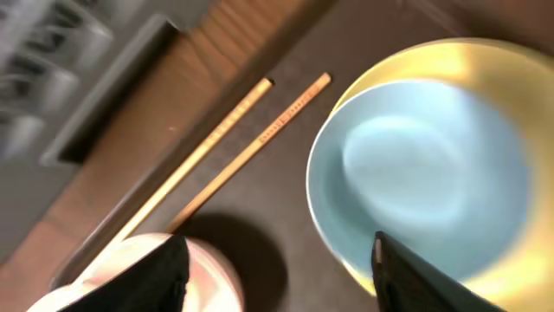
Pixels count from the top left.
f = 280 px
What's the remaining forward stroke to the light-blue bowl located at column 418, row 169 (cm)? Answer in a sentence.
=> The axial distance from the jaws to the light-blue bowl located at column 418, row 169 is 10.2 cm.
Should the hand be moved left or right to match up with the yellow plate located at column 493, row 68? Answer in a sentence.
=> The yellow plate located at column 493, row 68 lies to the gripper's right.
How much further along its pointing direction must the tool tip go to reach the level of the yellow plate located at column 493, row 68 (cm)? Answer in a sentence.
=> In the gripper's forward direction, the gap from the tips to the yellow plate located at column 493, row 68 measures 12.3 cm.
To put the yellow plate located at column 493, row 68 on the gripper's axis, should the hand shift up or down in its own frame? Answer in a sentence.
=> For pointing at the yellow plate located at column 493, row 68, the required vertical shift in the tool frame is up.
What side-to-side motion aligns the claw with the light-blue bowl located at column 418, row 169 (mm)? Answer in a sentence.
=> Taken left-right from the claw, the light-blue bowl located at column 418, row 169 is located 100 mm to the right.
